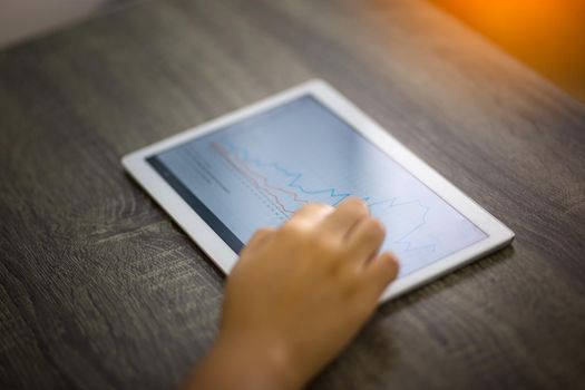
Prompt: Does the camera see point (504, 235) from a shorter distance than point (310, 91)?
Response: yes

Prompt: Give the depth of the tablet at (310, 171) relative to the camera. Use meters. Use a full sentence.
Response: From where the picture was taken, the tablet at (310, 171) is about 0.842 metres away.

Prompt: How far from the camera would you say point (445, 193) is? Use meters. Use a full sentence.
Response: In camera coordinates, point (445, 193) has a depth of 0.813 metres.

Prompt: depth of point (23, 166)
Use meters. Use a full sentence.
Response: The image puts point (23, 166) at a depth of 0.883 metres.

